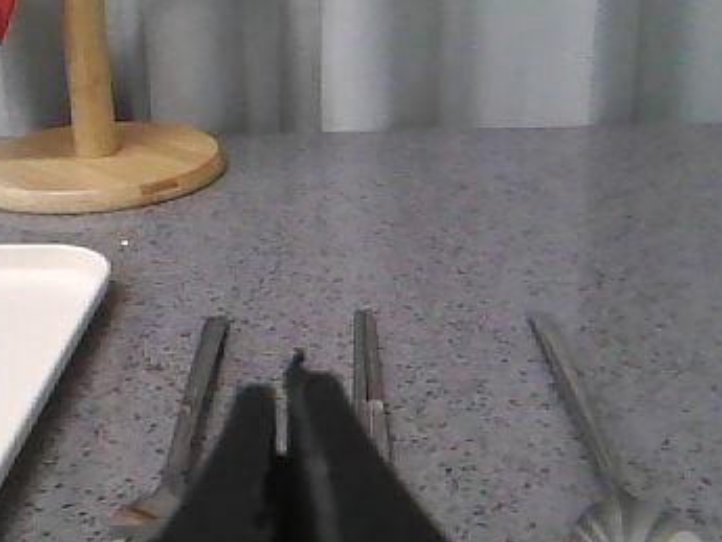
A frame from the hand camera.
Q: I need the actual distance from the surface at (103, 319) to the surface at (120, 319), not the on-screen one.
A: They're about 7 millimetres apart.
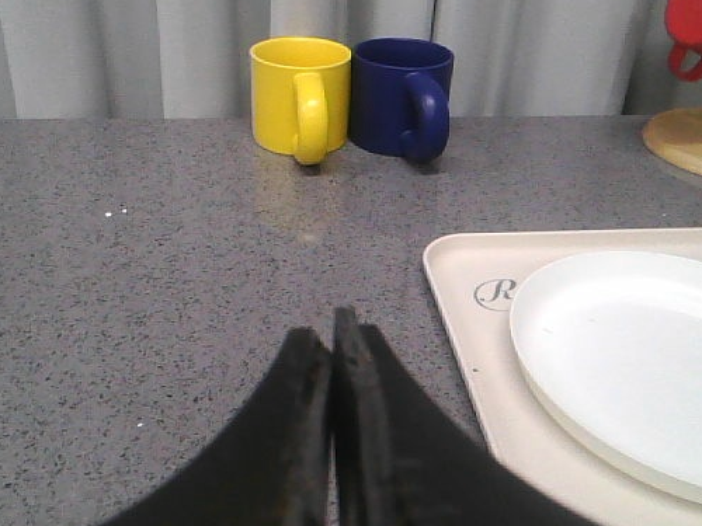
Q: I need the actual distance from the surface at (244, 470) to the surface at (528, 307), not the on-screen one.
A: They're about 356 millimetres apart.
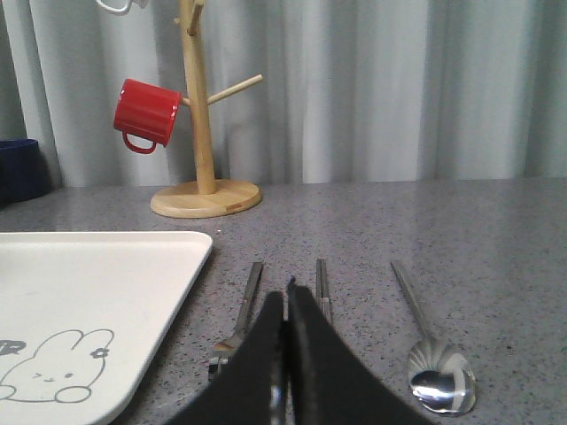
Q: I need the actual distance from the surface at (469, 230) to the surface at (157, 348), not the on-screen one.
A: They're about 352 millimetres apart.
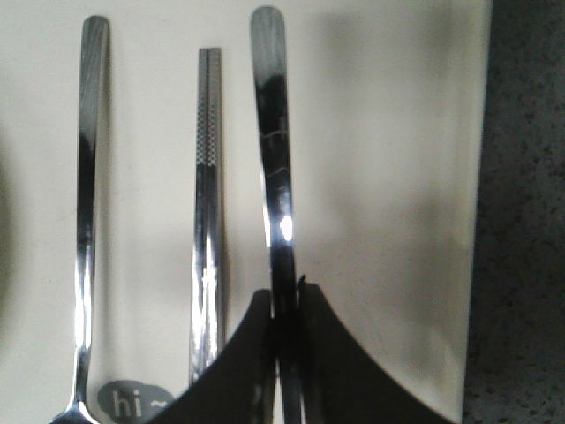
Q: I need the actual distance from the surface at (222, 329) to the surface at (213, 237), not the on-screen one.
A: They're about 34 millimetres apart.
